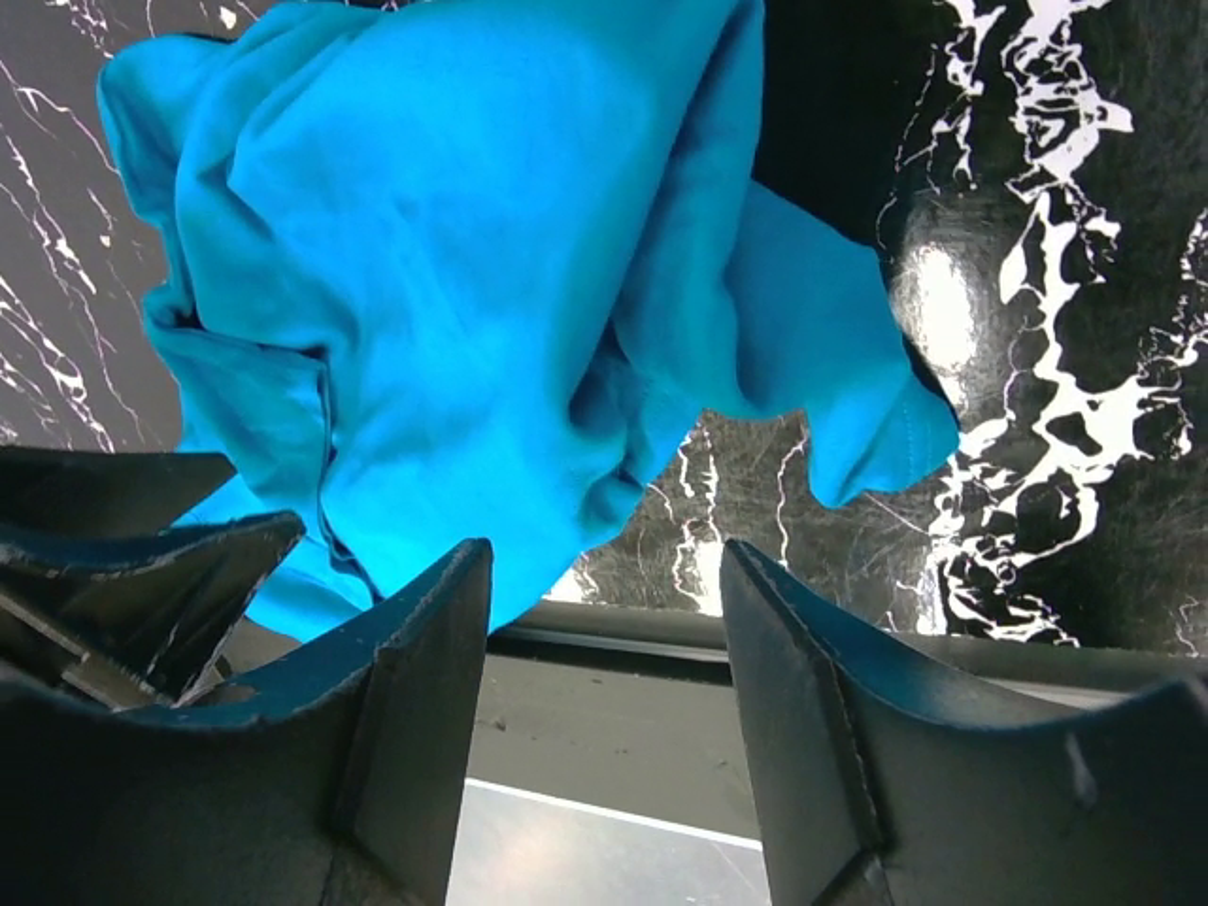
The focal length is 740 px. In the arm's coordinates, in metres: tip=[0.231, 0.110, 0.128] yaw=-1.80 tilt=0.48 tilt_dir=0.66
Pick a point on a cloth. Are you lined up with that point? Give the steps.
Cloth: at (476, 244)
Where the gripper would land: (743, 335)
Gap right in the image ≈ -0.055 m
Gap up in the image ≈ 0.043 m
Image right, in the arm's axes = (cos(yaw), sin(yaw)) = (cos(-1.80), sin(-1.80)) = (-0.227, -0.974)
Image up, in the arm's axes = (-sin(yaw), cos(yaw)) = (0.974, -0.227)
Move = gap right × image right + gap up × image up = -0.055 × (-0.227, -0.974) + 0.043 × (0.974, -0.227) = (0.054, 0.044) m
Target = tip + move = (0.231, 0.110) + (0.054, 0.044) = (0.285, 0.154) m
Length of the move = √(0.054² + 0.044²) = 0.070 m
Lined up (within 0.02 m)? 0.070 ≥ 0.02, so no
